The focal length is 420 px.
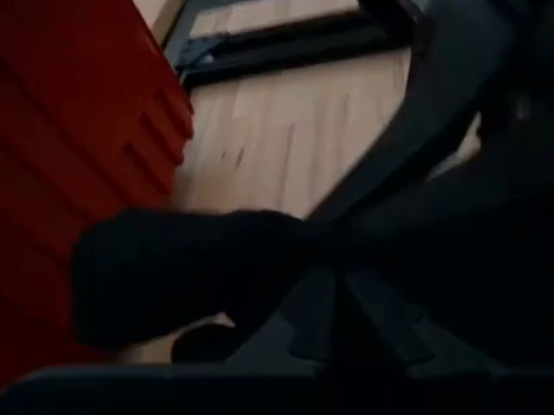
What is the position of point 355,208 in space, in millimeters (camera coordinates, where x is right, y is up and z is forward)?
(24, 0, 123)

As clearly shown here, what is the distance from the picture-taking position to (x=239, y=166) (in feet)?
1.32

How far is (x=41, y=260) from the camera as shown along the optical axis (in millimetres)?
234

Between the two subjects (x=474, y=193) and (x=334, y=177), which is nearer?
(x=474, y=193)

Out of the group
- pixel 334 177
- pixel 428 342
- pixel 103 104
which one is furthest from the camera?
pixel 334 177

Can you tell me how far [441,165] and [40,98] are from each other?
21.9 cm

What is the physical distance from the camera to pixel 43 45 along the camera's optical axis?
0.24 meters

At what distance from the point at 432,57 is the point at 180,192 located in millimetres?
321

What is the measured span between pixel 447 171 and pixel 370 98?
1.016 feet

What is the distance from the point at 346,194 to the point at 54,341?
0.20 metres

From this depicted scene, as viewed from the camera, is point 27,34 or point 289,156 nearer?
point 27,34

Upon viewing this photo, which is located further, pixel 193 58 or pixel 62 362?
pixel 193 58

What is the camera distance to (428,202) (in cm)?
12.0

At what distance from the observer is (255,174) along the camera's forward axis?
0.39 m

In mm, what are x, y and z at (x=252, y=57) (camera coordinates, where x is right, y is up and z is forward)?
(-28, 176, 492)

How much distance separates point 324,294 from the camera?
8.3cm

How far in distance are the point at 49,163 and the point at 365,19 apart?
37.6 cm

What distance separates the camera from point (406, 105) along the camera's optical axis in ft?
0.39

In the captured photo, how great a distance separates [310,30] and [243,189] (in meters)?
0.23

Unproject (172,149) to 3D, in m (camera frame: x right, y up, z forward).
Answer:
(-0.088, 0.049, 0.364)

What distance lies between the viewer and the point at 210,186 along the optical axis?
1.308 feet

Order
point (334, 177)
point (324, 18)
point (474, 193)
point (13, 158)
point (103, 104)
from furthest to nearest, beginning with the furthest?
point (324, 18) > point (334, 177) > point (103, 104) > point (13, 158) > point (474, 193)

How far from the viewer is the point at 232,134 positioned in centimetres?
43.8
